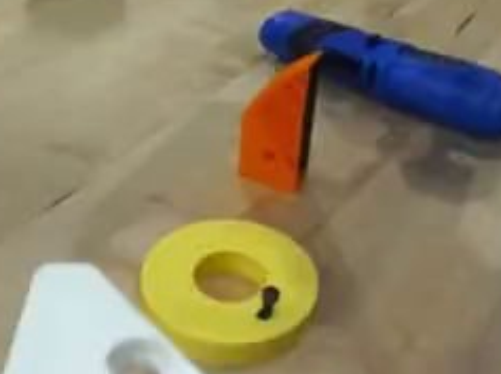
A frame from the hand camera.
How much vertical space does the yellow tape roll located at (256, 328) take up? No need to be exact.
0.02 m
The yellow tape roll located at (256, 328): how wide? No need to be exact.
0.09 m
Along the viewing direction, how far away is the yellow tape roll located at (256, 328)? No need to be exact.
0.36 m
